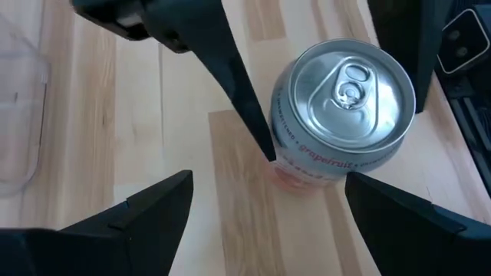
* **axial distance tip to the can at pixel (x=343, y=91) (millimeters):** 11
* **planar gripper move to the can at pixel (x=343, y=91) (millimeters; count right and down as positive):** 31, -39
